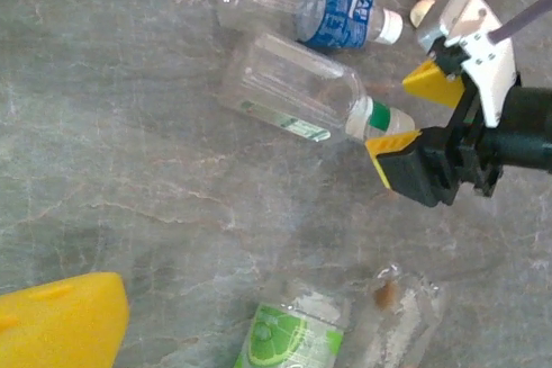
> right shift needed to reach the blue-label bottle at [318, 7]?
nope
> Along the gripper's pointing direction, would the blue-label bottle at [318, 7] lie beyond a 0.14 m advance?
yep
